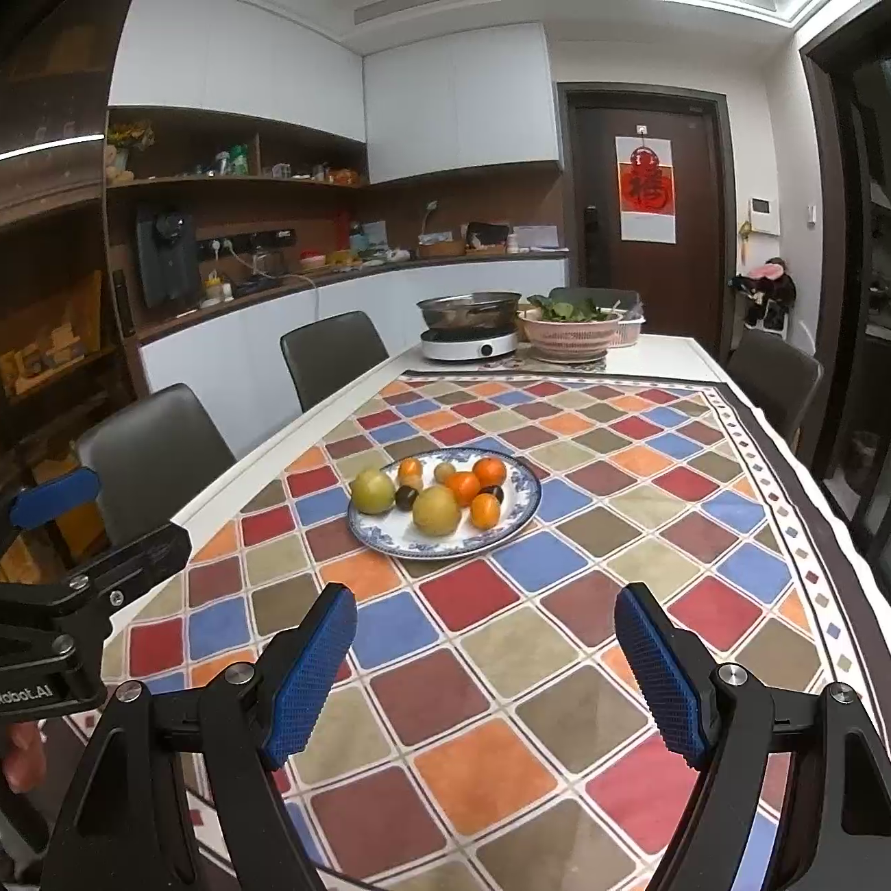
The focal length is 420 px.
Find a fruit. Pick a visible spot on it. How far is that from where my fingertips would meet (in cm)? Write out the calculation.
Where the fingertips would meet: pixel (489, 588), depth ≈ 12.9 cm
Fruit: pixel (435, 508), depth ≈ 40.7 cm
Forward = object depth - fingertip depth = 40.7 - 12.9 = 27.8 cm
Right of the fingertips ≈ -5.0 cm
Down from the fingertips ≈ -0.1 cm
Total distance = √(forward² + right² + down²) = √(27.8² + (-5.0)² + (-0.1)²) = 28.2 cm
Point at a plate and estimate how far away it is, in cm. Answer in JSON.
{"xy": [389, 533], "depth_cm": 42.9}
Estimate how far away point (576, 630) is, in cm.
31.3
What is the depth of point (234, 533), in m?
0.451
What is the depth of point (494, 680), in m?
0.278
